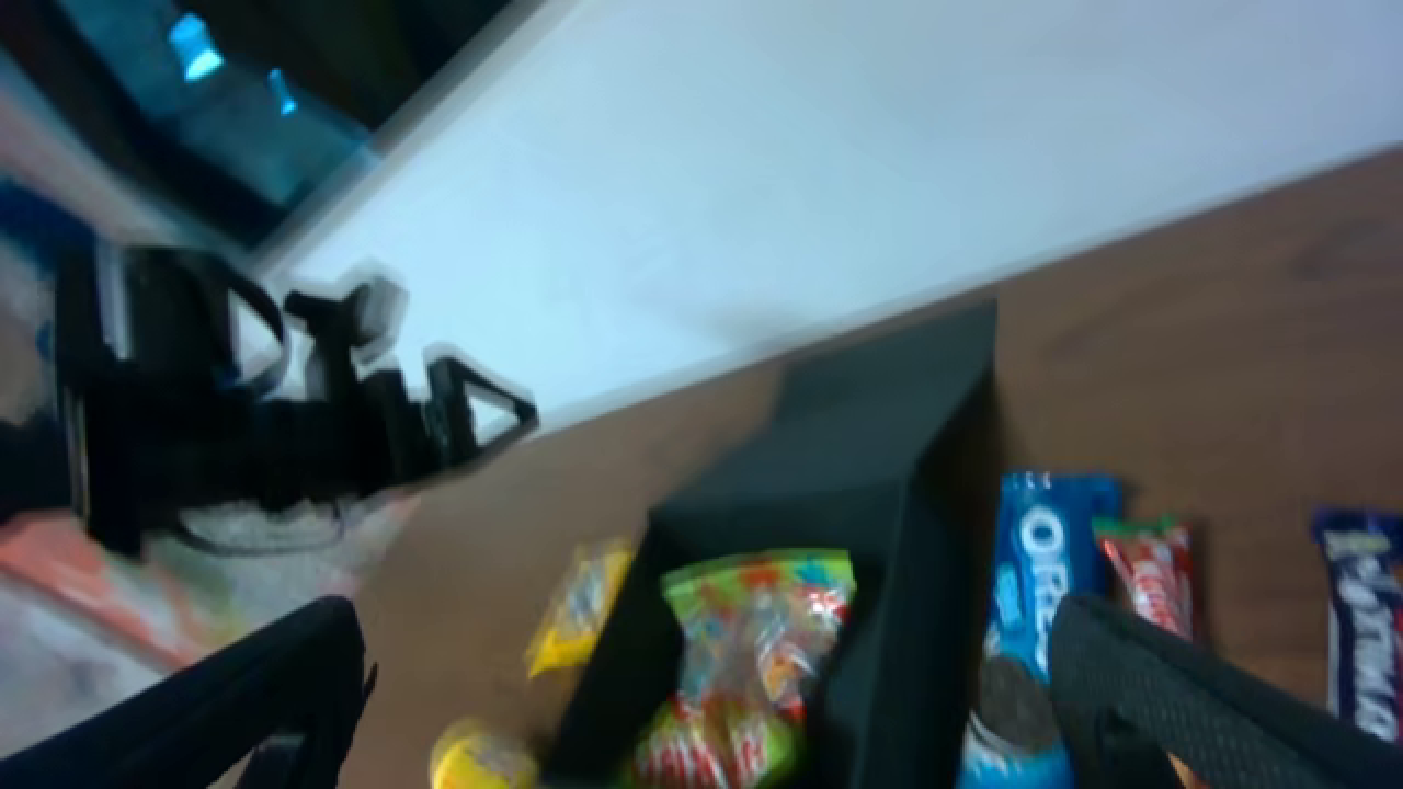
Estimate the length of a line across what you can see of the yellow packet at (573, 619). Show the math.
Actual span ~ 10.7 cm
Opposite edges: (550, 669), (611, 542)
Apparent span = sqrt((611 - 550)**2 + (669 - 542)**2) = 141 px
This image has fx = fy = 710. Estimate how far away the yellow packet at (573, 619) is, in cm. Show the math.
Depth = focal length * actual span / apparent span = 710 * 10.7 / 141 = 53.9 cm
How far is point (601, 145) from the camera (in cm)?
60.1
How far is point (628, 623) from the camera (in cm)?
44.9
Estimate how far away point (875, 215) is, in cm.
57.2
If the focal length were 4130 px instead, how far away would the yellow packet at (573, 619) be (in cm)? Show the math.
Depth = focal length * actual span / apparent span = 4130 * 10.7 / 141 = 313.4 cm
